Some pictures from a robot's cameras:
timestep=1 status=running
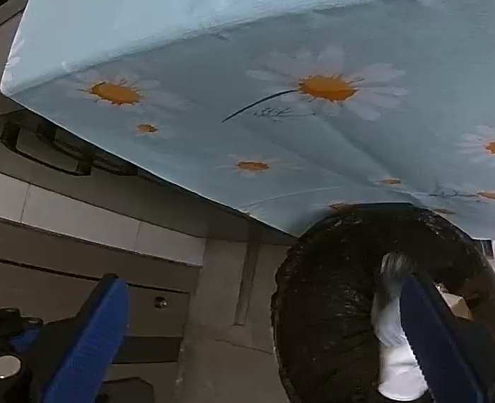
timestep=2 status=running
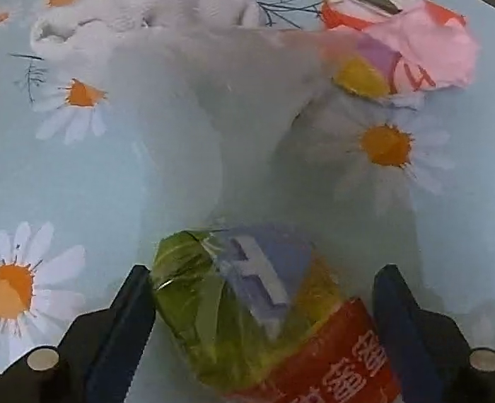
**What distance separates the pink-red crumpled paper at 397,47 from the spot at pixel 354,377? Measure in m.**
Approximately 0.103 m.

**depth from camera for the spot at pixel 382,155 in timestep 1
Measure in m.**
Close to 0.235 m.

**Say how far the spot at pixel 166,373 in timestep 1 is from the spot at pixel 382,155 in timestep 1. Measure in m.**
Best guess: 1.023 m.

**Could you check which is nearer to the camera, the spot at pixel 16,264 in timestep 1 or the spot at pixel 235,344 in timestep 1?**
The spot at pixel 16,264 in timestep 1, it seems.

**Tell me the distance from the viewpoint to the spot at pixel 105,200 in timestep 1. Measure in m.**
Maybe 0.858 m.

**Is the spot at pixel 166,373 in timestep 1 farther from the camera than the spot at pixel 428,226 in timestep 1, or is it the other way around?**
That would be the spot at pixel 166,373 in timestep 1.

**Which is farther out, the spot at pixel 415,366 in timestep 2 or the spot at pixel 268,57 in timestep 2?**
That's the spot at pixel 268,57 in timestep 2.

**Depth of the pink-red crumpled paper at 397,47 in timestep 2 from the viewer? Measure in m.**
0.132 m from the camera.

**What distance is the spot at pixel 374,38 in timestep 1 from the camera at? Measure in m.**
0.123 m, roughly.

